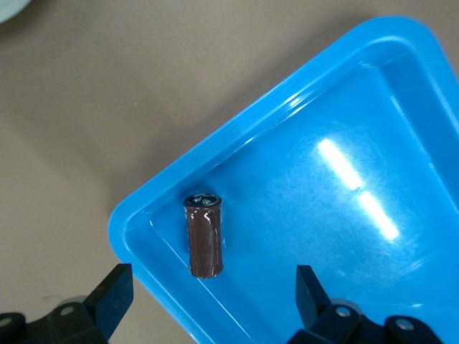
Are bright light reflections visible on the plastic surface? Yes, bright reflections are visible on the plastic surface.
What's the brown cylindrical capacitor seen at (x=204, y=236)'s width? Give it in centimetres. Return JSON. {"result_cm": 2.5}
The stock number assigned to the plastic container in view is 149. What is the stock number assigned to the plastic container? The stock number assigned to the plastic container is 149.
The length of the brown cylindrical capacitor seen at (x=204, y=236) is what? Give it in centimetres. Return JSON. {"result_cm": 6.6}
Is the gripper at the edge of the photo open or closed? The gripper is open.
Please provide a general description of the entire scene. A shiny blue tray rests on a plain beige surface, and a dark brown cylindrical object lies inside it near one corner. Two black gripper fingers extend into view from the bottom edge, and light reflects brightly off the base of the tray.
